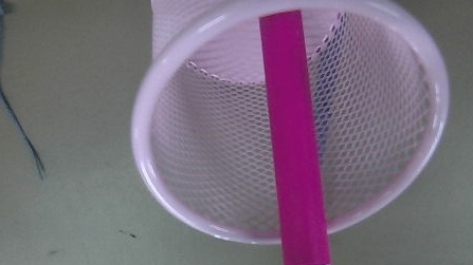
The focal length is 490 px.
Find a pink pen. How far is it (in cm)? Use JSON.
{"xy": [294, 146], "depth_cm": 13.8}
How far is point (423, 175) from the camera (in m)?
0.298
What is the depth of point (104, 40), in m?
0.212
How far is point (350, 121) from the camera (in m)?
0.186
